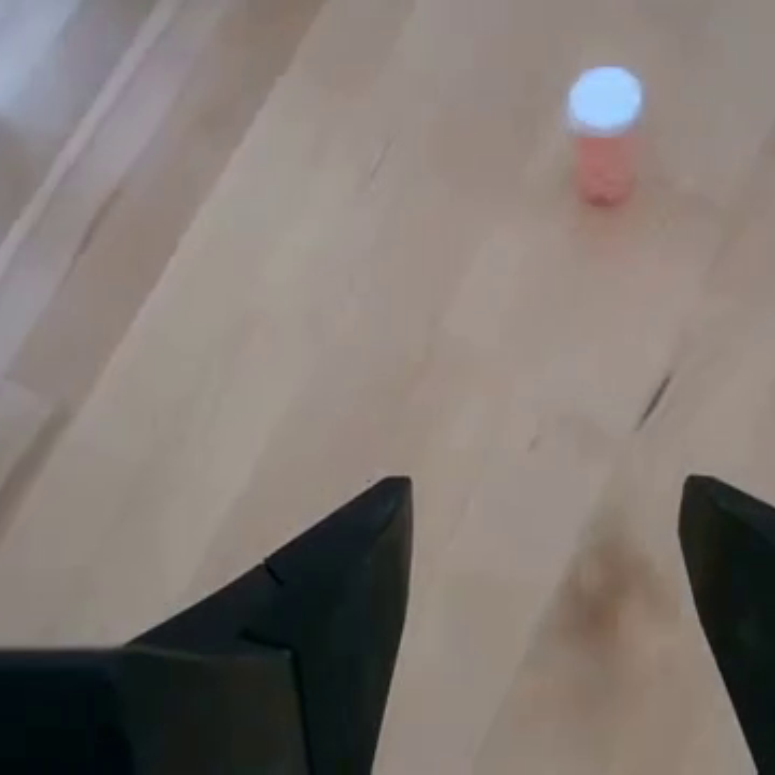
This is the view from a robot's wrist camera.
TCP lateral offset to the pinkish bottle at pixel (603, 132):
right by 0.035 metres
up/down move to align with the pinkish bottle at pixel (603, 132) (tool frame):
up by 0.058 metres
